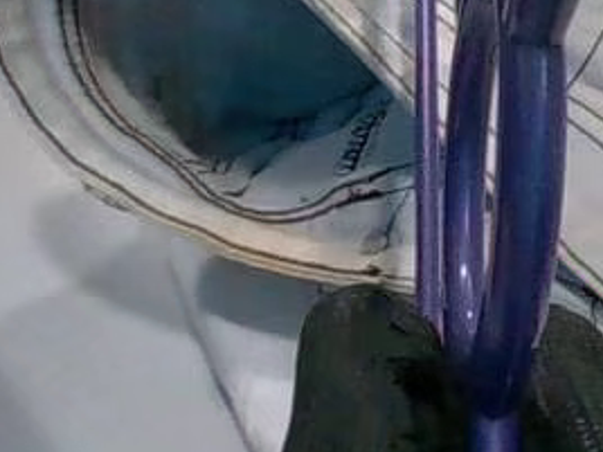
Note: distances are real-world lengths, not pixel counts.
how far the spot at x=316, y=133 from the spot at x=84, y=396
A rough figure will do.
Close to 0.11 metres.
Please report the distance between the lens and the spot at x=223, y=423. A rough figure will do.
Its depth is about 0.26 metres.
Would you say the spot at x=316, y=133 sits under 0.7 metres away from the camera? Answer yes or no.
Yes.
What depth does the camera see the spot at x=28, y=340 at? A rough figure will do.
The spot at x=28, y=340 sits about 0.31 metres away.
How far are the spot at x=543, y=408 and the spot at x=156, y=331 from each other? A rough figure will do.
0.24 metres
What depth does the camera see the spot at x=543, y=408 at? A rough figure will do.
Close to 0.07 metres.
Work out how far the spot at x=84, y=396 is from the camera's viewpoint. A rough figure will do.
About 0.28 metres from the camera.
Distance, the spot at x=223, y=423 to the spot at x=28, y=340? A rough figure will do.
It comes to 0.08 metres.
